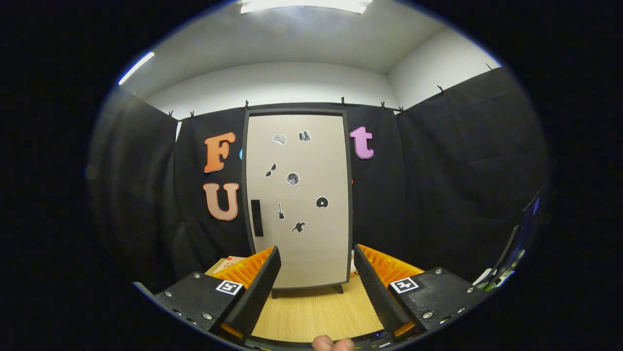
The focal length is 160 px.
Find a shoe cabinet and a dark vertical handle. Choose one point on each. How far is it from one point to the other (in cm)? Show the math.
Shoe cabinet: at (298, 200), depth ≈ 43.4 cm
Dark vertical handle: at (256, 218), depth ≈ 41.7 cm
Gap across the image ≈ 13.1 cm
Depth gap = 43.4 - 41.7 = 1.7 cm
Straight-line distance = √(gap across the image² + depth gap²) = √(13.1² + 1.7²) = 13.2 cm
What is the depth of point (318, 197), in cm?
44.3
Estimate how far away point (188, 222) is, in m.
0.87
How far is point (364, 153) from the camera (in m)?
1.07
